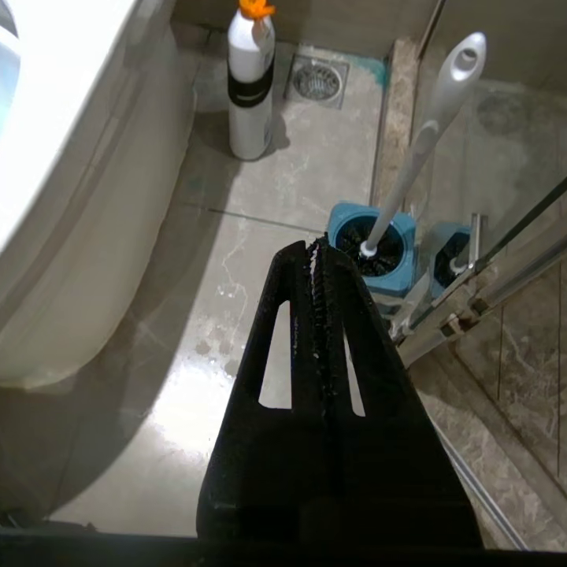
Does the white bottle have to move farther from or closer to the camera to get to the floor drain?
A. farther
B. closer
A
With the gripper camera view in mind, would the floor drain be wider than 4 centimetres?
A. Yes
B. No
A
